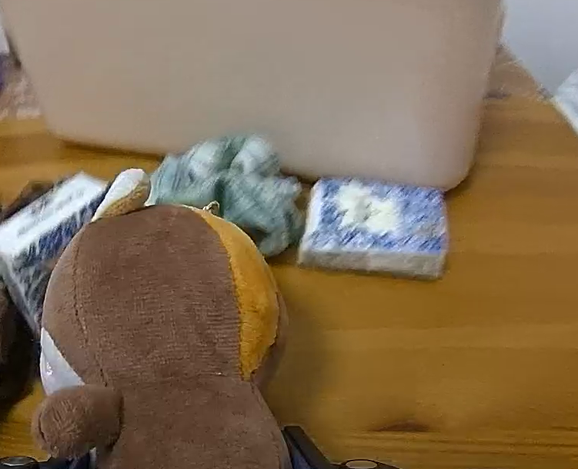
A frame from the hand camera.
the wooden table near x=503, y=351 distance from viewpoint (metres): 0.22
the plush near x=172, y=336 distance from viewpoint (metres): 0.12
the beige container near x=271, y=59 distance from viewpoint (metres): 0.26
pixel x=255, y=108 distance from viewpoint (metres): 0.29
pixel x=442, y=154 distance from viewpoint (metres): 0.28
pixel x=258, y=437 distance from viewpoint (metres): 0.11
